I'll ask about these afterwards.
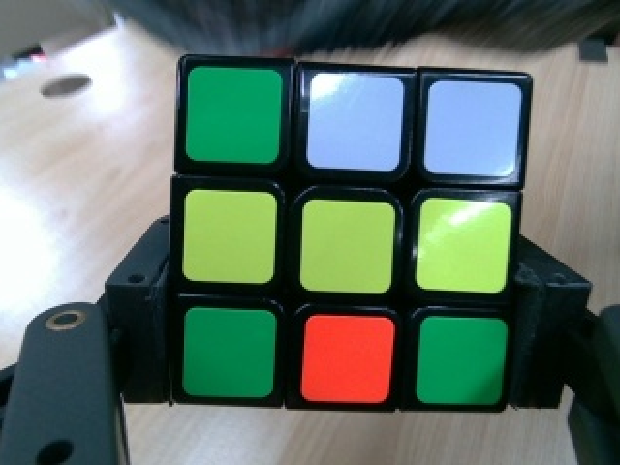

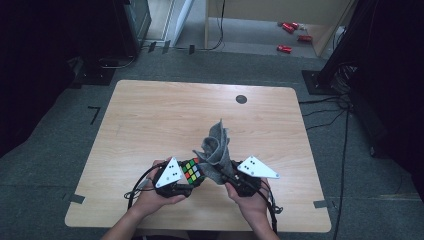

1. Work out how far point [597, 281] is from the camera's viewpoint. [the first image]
It's roughly 8.3 inches from the lens.
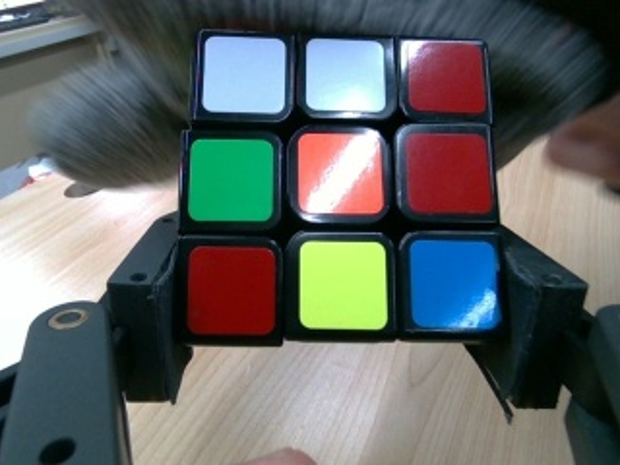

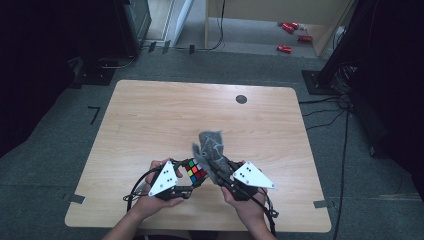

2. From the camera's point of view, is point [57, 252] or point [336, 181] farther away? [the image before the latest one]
Point [57, 252] sits farther back.
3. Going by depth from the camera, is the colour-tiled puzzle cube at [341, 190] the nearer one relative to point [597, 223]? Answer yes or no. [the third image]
Yes
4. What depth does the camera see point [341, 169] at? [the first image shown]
Roughly 3.0 inches from the viewpoint.
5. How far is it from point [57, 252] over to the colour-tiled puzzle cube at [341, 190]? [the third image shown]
approx 13.4 inches
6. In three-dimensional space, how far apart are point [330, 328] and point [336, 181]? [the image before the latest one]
Looks like 1.1 inches.
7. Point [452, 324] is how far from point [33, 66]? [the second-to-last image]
About 72.2 inches apart.
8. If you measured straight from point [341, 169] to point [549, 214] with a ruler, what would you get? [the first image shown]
~8.3 inches
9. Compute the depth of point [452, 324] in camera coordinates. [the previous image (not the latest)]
Depth: 3.2 inches.
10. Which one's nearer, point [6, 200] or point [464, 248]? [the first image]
Point [464, 248] is closer to the camera.
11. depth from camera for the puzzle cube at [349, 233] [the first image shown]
The depth is 3.0 inches.
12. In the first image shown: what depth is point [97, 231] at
Around 9.7 inches.
